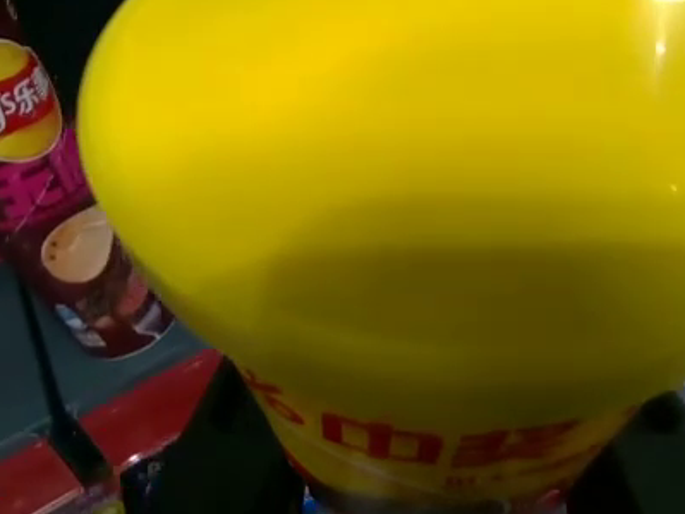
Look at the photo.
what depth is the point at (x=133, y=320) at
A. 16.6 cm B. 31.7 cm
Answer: B. 31.7 cm
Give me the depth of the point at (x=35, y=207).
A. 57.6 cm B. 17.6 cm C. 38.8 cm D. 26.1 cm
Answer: D. 26.1 cm
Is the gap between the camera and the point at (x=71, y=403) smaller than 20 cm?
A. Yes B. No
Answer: B. No
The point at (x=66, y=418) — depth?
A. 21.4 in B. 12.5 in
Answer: B. 12.5 in
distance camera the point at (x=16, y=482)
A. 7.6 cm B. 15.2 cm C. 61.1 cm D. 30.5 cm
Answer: D. 30.5 cm
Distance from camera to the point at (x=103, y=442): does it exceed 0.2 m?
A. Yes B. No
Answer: A. Yes
